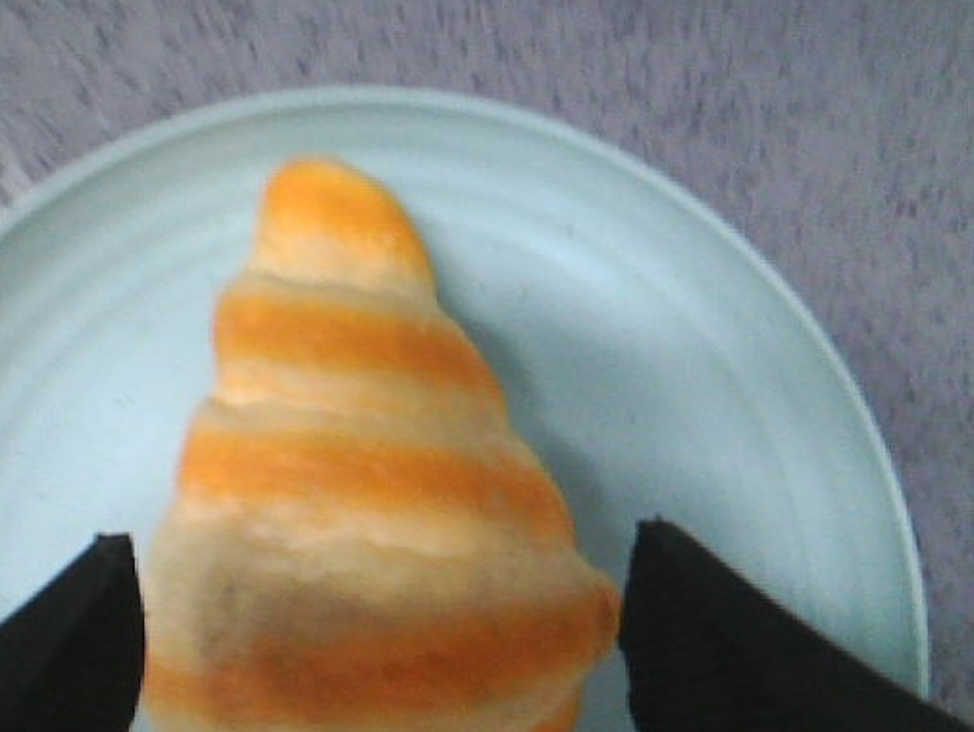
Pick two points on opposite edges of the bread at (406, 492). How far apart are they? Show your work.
Physical size ≈ 6.4 cm
Endpoints: (176, 492), (559, 492)
Size in pixels = 559 - 176 = 383 px
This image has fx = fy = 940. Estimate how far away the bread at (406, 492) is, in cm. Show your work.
Depth = focal length × physical size / size in pixels = 940 × 6.4 / 383 = 15.7 cm
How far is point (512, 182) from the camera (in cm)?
19.4
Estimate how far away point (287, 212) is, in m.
0.17
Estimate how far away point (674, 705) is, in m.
0.10
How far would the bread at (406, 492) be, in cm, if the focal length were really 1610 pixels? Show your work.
Depth = focal length × physical size / size in pixels = 1610 × 6.4 / 383 = 26.9 cm
